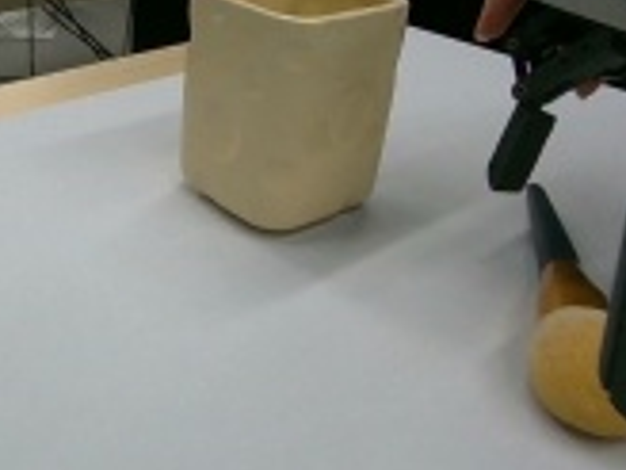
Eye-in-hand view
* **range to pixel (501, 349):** 37.0 cm.
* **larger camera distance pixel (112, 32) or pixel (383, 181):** Pixel (112, 32).
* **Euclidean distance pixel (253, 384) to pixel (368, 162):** 14.9 cm.
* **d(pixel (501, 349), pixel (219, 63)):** 17.7 cm.
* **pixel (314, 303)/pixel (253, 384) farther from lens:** Pixel (314, 303).
